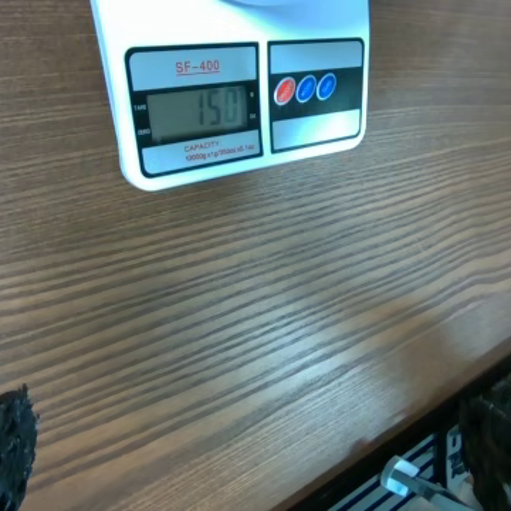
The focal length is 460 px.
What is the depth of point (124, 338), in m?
0.24
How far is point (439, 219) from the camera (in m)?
0.36
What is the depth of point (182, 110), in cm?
20.9
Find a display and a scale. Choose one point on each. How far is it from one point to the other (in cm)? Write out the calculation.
Display: at (199, 112), depth ≈ 21.4 cm
Scale: at (237, 73), depth ≈ 21.9 cm
Gap across the image ≈ 2.7 cm
Depth gap = 21.9 - 21.4 = 0.5 cm
Total distance = √(gap across the image² + depth gap²) = √(2.7² + 0.5²) = 2.7 cm
